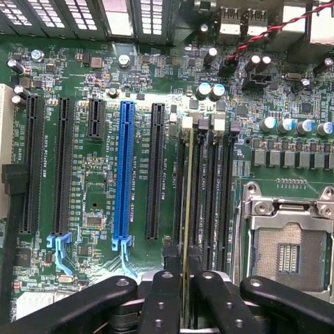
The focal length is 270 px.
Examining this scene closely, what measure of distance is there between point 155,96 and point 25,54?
9.4cm

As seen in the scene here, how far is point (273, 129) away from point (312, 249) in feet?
0.288

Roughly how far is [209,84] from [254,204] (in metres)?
0.088

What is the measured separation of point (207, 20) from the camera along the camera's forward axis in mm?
182

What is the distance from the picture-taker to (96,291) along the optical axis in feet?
0.305

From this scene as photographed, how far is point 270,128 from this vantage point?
0.186 m

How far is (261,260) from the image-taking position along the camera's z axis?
0.188 m

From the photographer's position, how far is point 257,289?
9.6 cm

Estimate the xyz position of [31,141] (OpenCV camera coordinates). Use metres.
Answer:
(-0.090, -0.017, 0.181)

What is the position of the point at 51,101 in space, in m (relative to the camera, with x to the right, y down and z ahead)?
(-0.079, -0.045, 0.187)

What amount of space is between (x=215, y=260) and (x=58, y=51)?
7.08 inches

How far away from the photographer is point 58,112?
0.177m

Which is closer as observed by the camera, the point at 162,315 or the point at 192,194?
the point at 162,315

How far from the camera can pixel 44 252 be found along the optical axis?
185 millimetres

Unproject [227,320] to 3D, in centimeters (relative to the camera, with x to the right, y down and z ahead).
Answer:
(1.7, 4.3, 7.5)

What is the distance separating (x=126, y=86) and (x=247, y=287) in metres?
0.145

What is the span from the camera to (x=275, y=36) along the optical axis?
0.576ft

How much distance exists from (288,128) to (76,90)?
0.480ft

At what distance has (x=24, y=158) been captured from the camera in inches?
6.99
